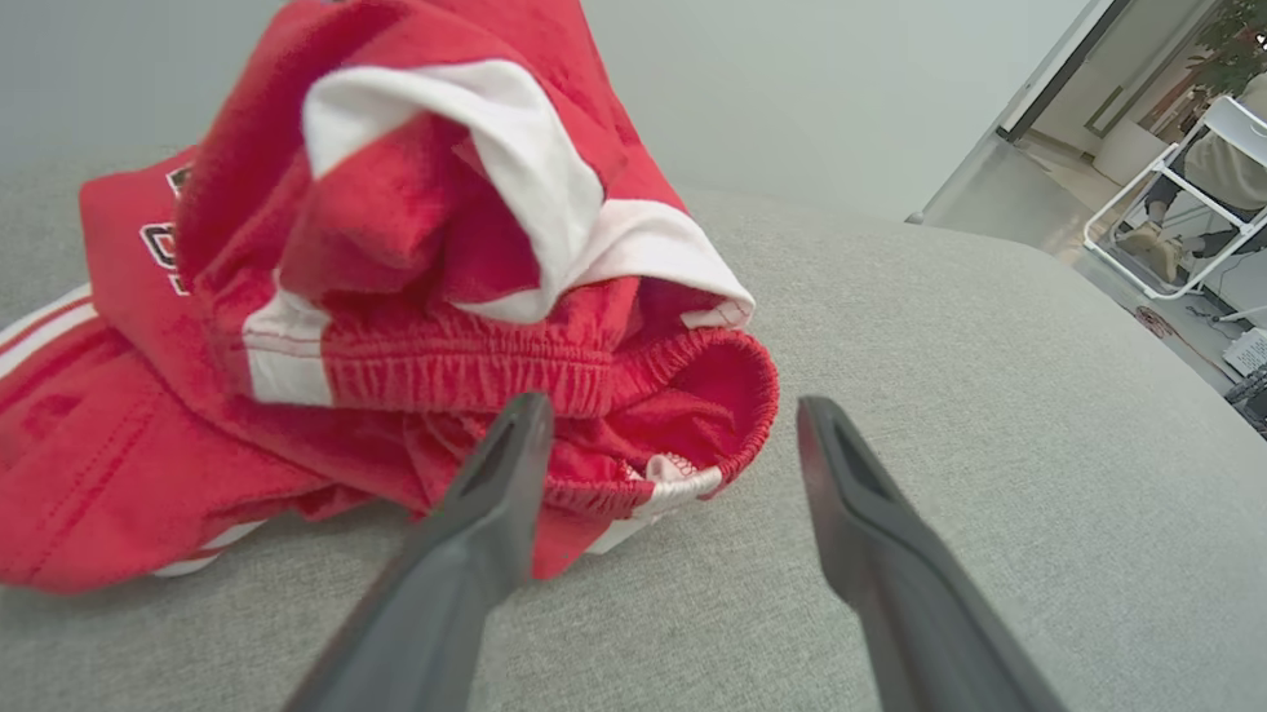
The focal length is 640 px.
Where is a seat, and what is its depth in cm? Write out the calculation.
Location: (1227, 120)
Endpoints: (1159, 156), (1242, 245)
Size in pixels = sqrt((1242 - 1159)^2 + (245 - 156)^2) = 122 px
Actual size: about 47.2 cm
Distance from the camera = focal length * actual size / size in pixels = 640 * 47.2 / 122 = 247.6 cm
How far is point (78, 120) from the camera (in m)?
0.50
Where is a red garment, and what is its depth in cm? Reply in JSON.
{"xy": [429, 253], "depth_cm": 12.4}
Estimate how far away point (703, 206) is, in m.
0.45
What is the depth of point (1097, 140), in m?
4.01
